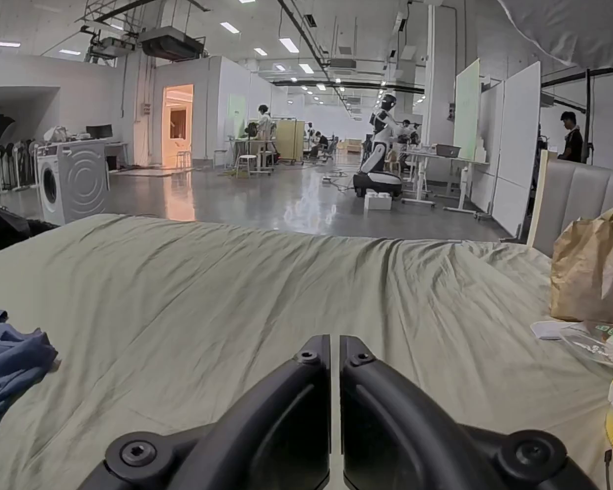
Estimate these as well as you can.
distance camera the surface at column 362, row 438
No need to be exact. Approximately 3 in.
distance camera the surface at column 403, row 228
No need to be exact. Approximately 107 in.
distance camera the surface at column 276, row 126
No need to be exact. Approximately 259 in.
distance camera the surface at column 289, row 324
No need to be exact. Approximately 20 in.
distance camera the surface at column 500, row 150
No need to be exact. Approximately 103 in.
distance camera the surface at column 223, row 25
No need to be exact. Approximately 220 in.
